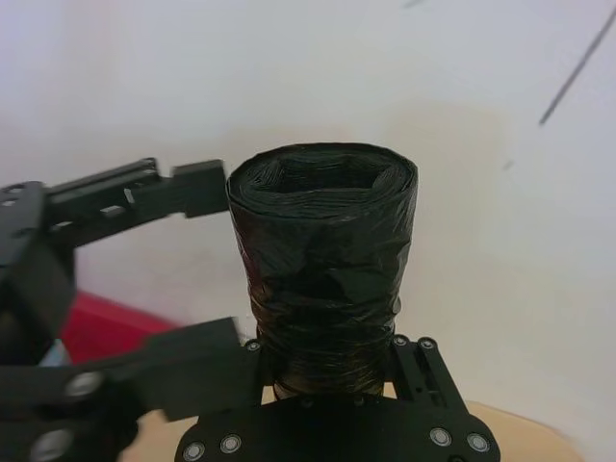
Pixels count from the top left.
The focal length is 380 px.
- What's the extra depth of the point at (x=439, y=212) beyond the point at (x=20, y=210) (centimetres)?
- 11.4 centimetres, approximately.
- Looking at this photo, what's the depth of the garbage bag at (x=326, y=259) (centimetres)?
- Around 9.4 centimetres.
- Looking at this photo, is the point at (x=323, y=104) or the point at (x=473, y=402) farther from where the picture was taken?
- The point at (x=473, y=402) is more distant.
